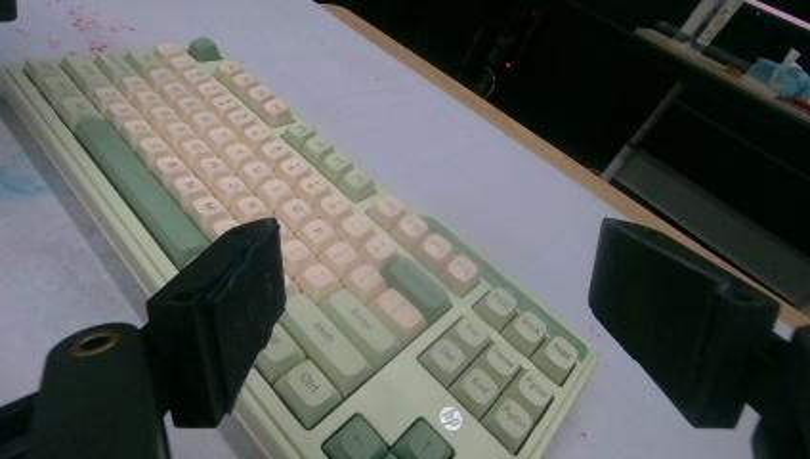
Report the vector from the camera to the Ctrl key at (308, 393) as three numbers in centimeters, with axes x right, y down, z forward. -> (-3.7, 6.4, 16.1)
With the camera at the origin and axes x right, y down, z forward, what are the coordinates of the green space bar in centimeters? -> (-11.0, 0.1, 19.7)
